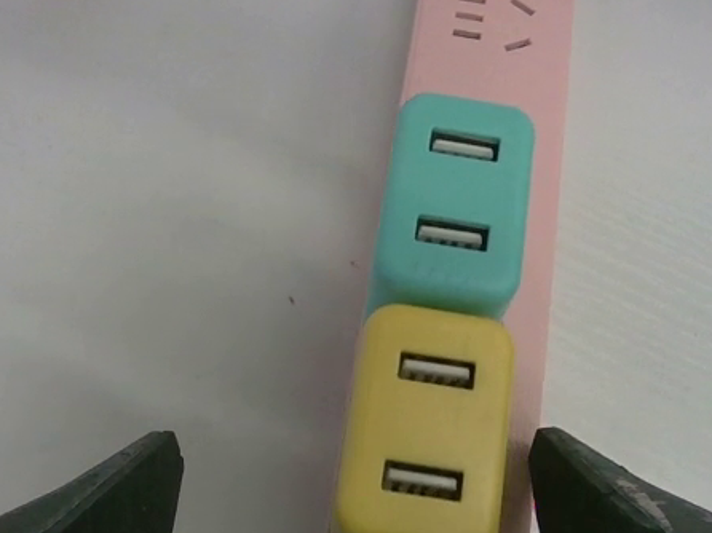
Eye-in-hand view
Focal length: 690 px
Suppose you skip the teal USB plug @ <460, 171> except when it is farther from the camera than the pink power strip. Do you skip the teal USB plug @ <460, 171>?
yes

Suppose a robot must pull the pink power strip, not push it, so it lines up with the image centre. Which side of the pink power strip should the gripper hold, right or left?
left

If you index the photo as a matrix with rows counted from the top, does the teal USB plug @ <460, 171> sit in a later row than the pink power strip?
yes

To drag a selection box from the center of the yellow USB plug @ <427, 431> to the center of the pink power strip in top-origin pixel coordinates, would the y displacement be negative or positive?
negative

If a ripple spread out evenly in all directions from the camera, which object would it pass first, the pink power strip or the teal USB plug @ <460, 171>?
the teal USB plug

